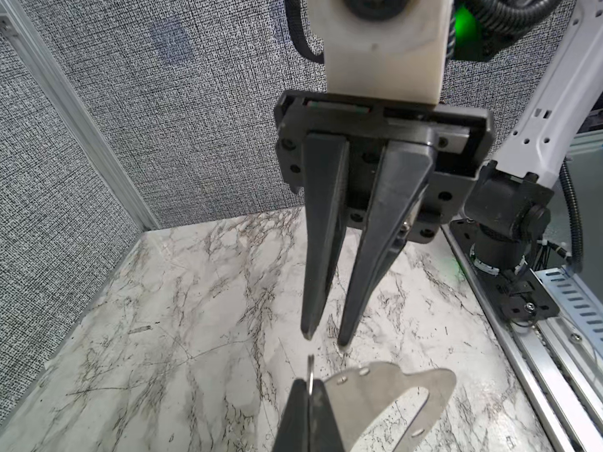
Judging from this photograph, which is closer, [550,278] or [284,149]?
[284,149]

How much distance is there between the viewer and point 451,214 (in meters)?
0.147

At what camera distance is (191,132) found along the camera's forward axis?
656 millimetres

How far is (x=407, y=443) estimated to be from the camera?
28.5 centimetres

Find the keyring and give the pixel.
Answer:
(382, 380)

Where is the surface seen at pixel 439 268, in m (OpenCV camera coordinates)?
(0.226, 0.065, 0.450)

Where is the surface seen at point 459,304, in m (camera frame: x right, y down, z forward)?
(0.228, 0.107, 0.395)

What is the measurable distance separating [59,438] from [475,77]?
0.905 meters

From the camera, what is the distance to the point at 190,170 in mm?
712

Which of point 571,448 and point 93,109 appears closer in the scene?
point 571,448

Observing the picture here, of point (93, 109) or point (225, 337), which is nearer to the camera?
point (225, 337)

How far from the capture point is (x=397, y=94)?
0.127 m

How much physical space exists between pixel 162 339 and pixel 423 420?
405mm

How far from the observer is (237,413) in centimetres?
34.9

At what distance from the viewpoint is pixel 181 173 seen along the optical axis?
0.717 m

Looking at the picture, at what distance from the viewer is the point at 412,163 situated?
112mm

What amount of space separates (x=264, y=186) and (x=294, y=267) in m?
0.279

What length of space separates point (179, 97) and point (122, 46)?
123 millimetres
